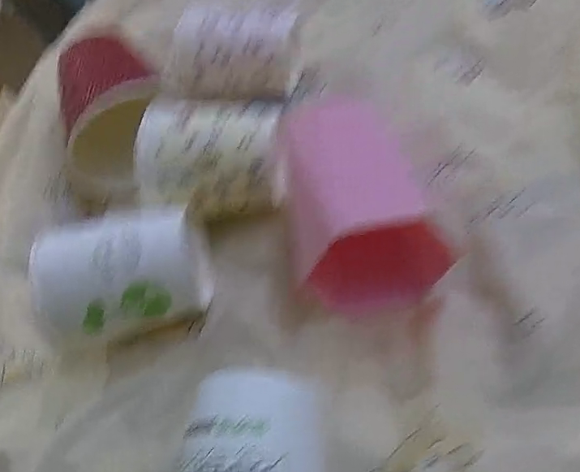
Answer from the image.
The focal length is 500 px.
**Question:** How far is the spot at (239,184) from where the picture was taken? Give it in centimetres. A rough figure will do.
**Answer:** About 26 cm.

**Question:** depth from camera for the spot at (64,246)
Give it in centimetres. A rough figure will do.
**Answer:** That's 23 cm.

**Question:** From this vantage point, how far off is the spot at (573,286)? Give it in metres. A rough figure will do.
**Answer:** Maybe 0.20 m.

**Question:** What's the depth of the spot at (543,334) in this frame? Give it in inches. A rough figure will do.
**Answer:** 8 in from the camera.

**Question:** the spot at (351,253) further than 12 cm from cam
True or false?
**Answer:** True.

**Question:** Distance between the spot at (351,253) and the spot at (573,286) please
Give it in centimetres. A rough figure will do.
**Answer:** Straight line: 10 cm.

